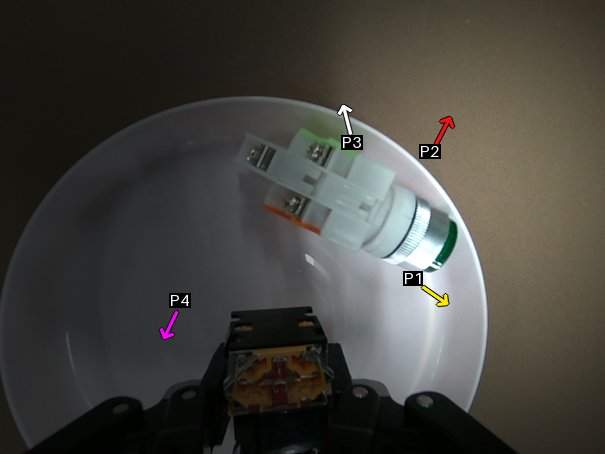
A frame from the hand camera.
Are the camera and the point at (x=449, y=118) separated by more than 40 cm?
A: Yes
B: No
B
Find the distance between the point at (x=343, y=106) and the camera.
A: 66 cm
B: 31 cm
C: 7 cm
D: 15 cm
D
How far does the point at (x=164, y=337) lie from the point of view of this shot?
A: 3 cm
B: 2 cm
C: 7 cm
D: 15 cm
D
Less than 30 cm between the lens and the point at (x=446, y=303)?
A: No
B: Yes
B
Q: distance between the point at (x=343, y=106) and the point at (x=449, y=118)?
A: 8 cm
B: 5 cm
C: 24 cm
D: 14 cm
B
